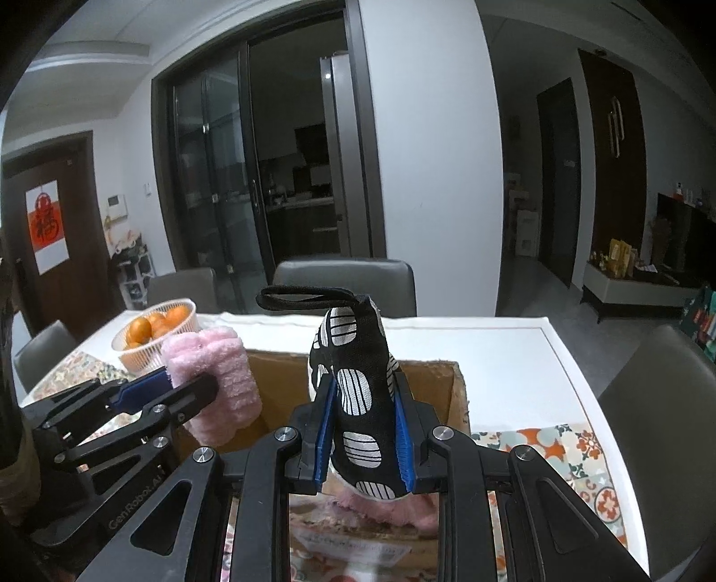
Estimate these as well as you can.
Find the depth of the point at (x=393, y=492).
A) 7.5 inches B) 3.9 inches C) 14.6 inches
B) 3.9 inches
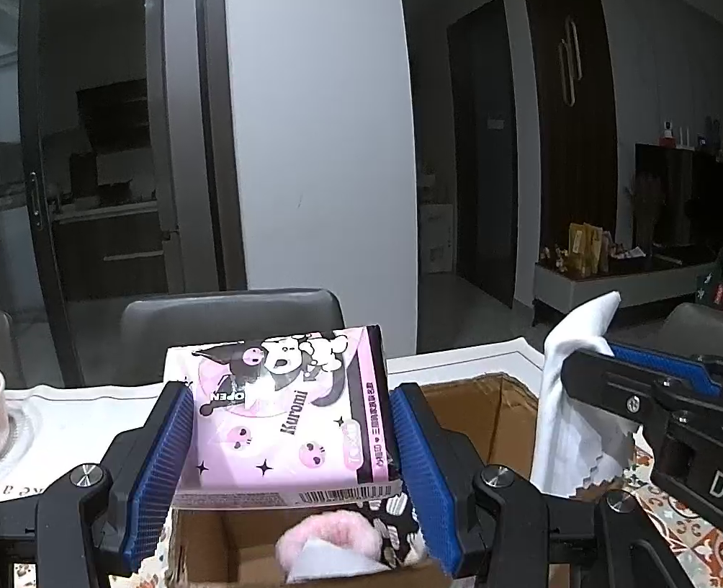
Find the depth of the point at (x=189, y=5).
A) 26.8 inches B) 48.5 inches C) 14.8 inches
B) 48.5 inches
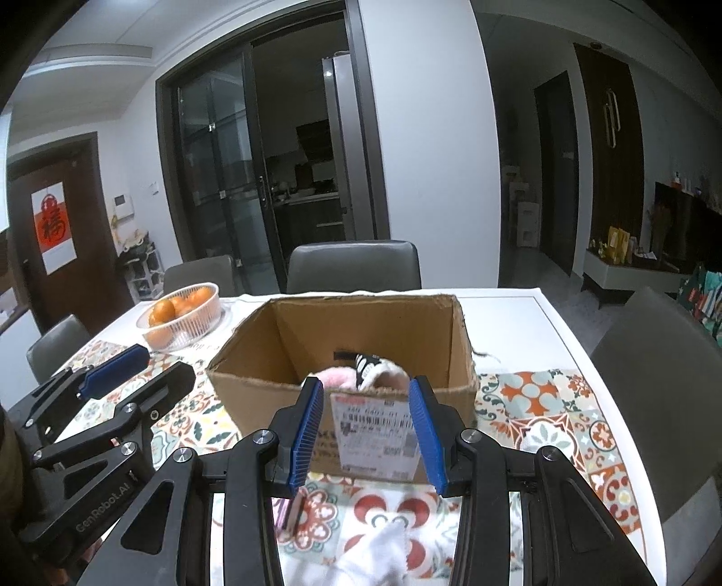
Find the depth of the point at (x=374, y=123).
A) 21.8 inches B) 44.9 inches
B) 44.9 inches
